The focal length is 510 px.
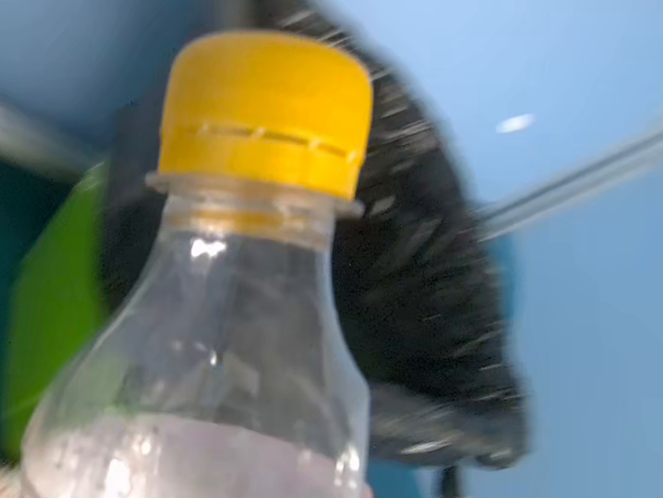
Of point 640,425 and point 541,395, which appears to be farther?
point 541,395

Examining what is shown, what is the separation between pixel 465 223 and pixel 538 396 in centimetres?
40.8

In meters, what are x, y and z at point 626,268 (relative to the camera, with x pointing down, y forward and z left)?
(0.032, 0.793, -0.356)

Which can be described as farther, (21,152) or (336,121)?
(21,152)

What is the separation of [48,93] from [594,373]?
75.0cm

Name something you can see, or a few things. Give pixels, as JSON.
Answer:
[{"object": "clear plastic bottle", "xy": [193, 416]}]

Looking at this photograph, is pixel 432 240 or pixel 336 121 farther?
pixel 432 240

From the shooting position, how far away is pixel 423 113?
0.482 meters

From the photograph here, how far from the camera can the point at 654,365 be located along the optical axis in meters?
0.749

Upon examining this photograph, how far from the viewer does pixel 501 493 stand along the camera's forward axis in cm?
78.5

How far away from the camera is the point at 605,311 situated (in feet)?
2.593

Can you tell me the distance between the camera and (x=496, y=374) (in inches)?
17.24

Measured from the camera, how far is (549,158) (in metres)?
0.796

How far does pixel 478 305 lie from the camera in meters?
0.467

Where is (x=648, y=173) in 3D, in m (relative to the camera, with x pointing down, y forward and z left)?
(-0.080, 0.812, -0.380)

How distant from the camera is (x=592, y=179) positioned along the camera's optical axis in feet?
2.704

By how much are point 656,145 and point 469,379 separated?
1.608 feet

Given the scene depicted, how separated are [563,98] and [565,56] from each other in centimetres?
6.7
